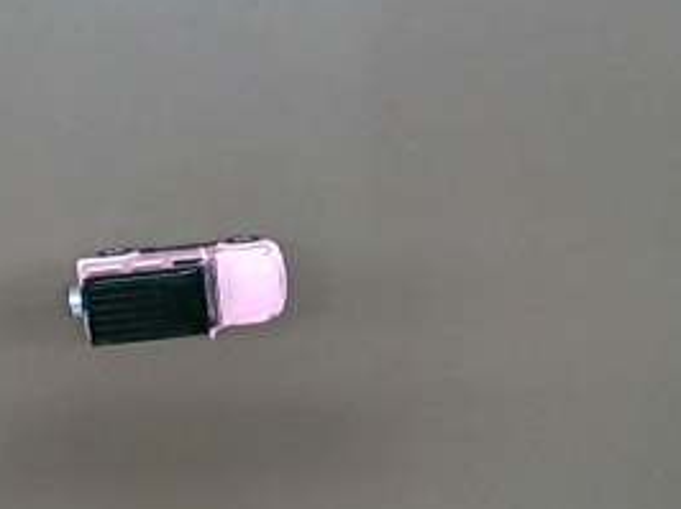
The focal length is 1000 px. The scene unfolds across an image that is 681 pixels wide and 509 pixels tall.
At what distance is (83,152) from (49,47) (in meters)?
0.065

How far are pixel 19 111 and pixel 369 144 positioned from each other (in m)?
0.216

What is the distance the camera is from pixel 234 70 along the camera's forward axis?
0.600m

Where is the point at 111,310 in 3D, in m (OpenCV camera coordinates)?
(-0.134, 0.033, 0.569)

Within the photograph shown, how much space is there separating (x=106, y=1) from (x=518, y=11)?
24.9 centimetres

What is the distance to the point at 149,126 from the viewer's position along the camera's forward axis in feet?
1.963

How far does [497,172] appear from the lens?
641 mm

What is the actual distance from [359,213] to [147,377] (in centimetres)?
17.2

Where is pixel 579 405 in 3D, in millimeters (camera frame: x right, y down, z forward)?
(158, 101, 684)

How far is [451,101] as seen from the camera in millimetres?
627

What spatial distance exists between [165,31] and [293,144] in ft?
0.339

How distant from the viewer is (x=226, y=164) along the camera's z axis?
0.611m

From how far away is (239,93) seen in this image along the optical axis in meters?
0.603

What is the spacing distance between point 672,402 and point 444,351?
0.163m

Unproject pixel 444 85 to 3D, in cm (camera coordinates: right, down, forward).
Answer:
(6.2, -10.4, 62.4)

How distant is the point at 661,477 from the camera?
0.705 meters

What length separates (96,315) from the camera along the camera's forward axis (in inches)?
22.35

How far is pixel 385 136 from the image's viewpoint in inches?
24.58
